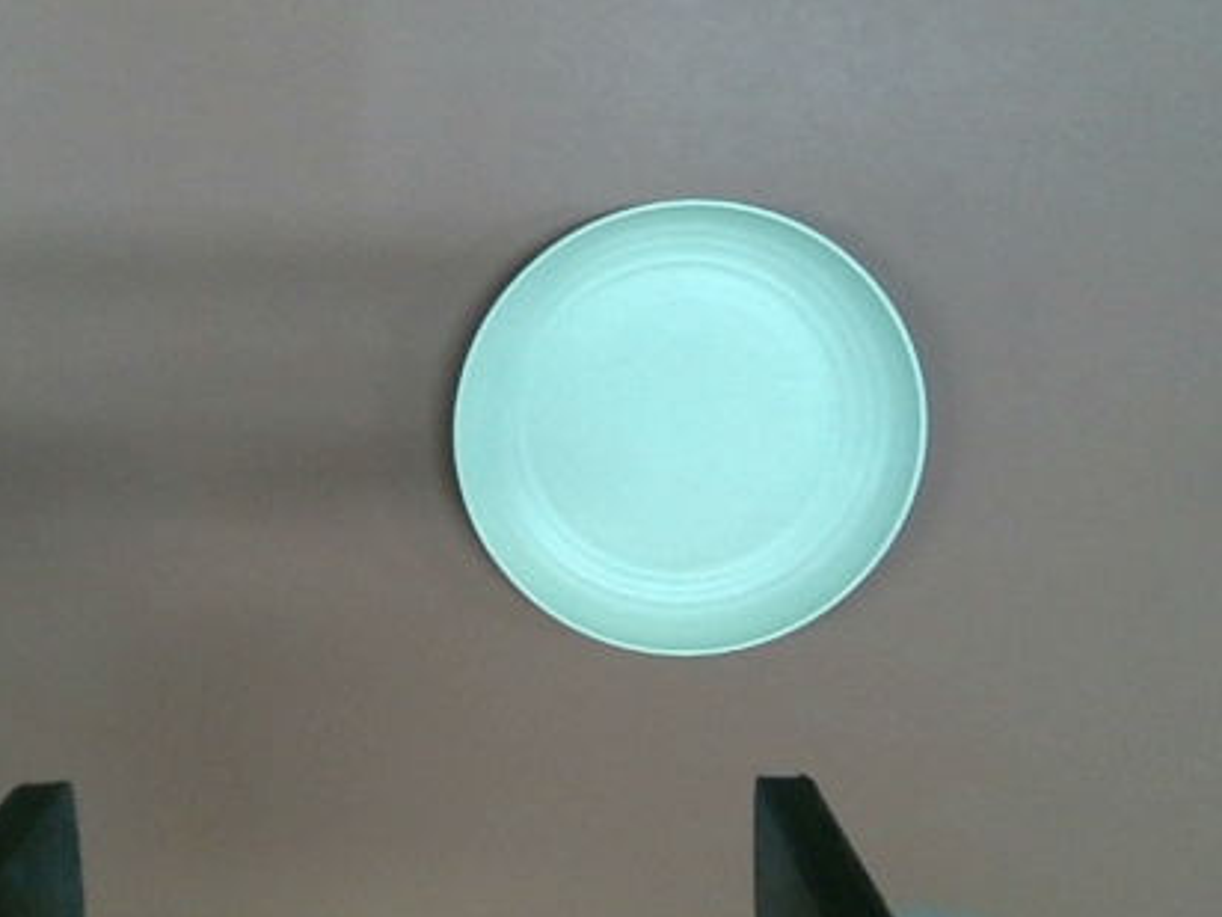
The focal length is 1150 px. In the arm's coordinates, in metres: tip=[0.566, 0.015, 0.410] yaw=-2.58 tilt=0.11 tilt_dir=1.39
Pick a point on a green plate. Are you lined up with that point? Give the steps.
Green plate: pixel (695, 405)
Where the gripper would land: (526, 339)
Error right in the image ≈ 0.082 m
Error up in the image ≈ -0.033 m
Image right, in the arm's axes = (cos(yaw), sin(yaw)) = (cos(-2.58), sin(-2.58)) = (-0.846, -0.533)
Image up, in the arm's axes = (-sin(yaw), cos(yaw)) = (0.533, -0.846)
Move = error right × image right + error up × image up = 0.082 × (-0.846, -0.533) + (-0.033) × (0.533, -0.846) = (-0.087, -0.016) m
New position = tip + move = (0.566, 0.015) + (-0.087, -0.016) = (0.479, -0.001) m
Distance to move = √((-0.087)² + (-0.016)²) = 0.088 m
Lined up (within 0.02 m)? 0.088 ≥ 0.02, so no
